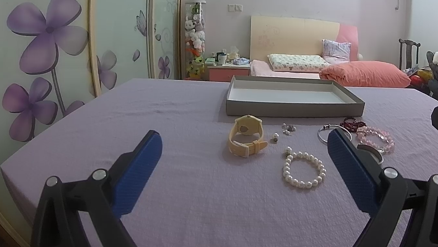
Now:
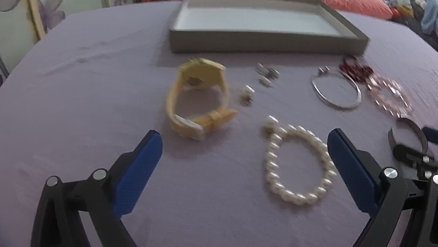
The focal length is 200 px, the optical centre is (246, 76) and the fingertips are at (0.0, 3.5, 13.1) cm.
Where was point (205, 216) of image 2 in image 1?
[246, 189]
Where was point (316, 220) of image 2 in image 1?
[312, 197]
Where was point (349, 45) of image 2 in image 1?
[350, 109]
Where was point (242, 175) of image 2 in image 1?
[269, 173]
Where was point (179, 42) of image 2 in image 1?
[231, 108]
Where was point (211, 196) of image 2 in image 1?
[251, 181]
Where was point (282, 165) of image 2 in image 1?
[293, 170]
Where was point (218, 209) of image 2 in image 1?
[254, 186]
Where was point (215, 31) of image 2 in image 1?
[255, 102]
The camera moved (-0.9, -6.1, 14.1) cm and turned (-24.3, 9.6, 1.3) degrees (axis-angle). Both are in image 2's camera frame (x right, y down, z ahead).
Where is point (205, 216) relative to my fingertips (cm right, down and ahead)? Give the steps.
Match in image 1: (246, 189)
Lens distortion: too large to triangulate
Estimated depth ≈ 11.4 cm
Right of the camera ≈ -2.9 cm
Down from the camera ≈ 9.9 cm
Offset = (right, down, depth) - fingertips = (-2.9, 9.9, 11.4) - (0.0, 3.5, 13.1) = (-2.9, 6.4, -1.7) cm
Between the fingers? no
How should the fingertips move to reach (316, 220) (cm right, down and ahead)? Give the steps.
Match in image 1: (312, 197)
Lens distortion: too large to triangulate
Estimated depth ≈ 11.5 cm
Right of the camera ≈ 5.3 cm
Down from the camera ≈ 10.9 cm
Offset = (right, down, depth) - fingertips = (5.3, 10.9, 11.5) - (0.0, 3.5, 13.1) = (5.3, 7.4, -1.6) cm
Between the fingers? no
